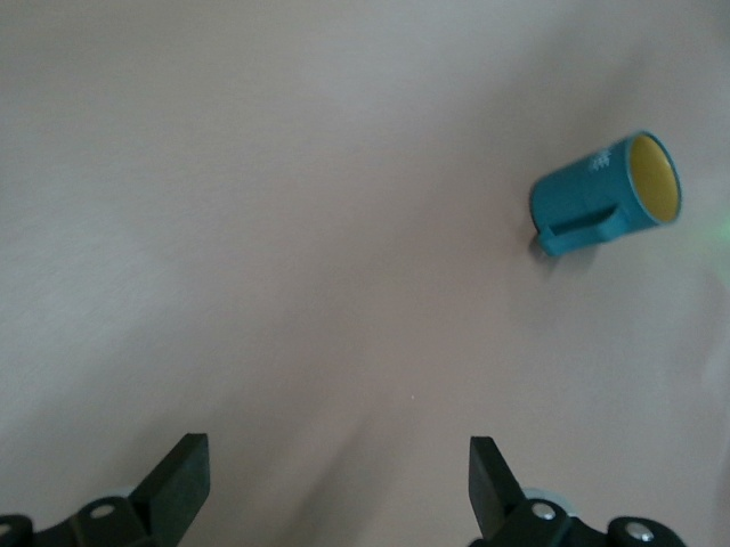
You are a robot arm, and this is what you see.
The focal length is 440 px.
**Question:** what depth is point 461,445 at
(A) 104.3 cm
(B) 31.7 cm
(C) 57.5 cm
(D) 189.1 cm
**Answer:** B

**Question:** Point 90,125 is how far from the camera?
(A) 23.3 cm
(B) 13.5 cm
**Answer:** A

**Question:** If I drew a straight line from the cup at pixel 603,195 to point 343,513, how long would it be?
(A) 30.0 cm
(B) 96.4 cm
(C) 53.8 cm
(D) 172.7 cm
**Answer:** A

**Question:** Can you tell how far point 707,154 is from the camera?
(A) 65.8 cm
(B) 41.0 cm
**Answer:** A

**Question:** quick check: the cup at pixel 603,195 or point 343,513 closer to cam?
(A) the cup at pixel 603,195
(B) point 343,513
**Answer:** B

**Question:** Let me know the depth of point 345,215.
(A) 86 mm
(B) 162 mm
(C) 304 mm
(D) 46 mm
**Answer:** C

